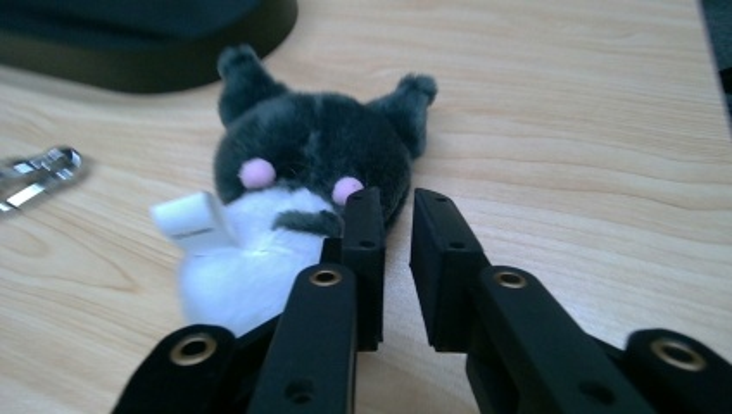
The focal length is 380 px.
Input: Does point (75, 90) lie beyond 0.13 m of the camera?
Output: Yep
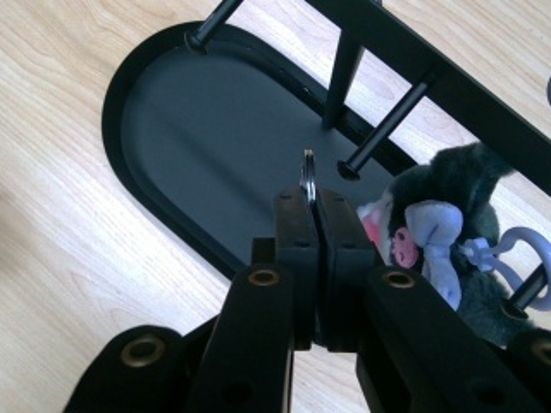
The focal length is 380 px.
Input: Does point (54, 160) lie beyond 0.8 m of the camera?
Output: Nope
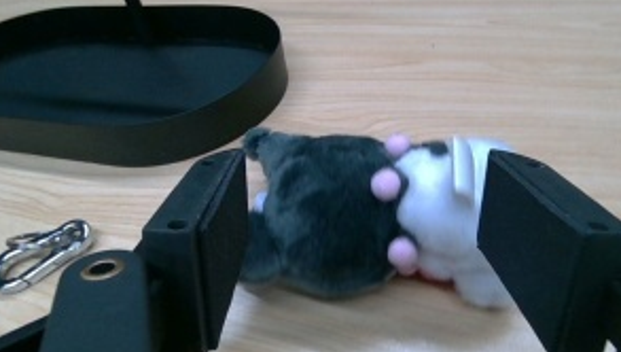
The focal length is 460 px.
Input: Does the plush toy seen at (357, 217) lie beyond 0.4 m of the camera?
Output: Nope
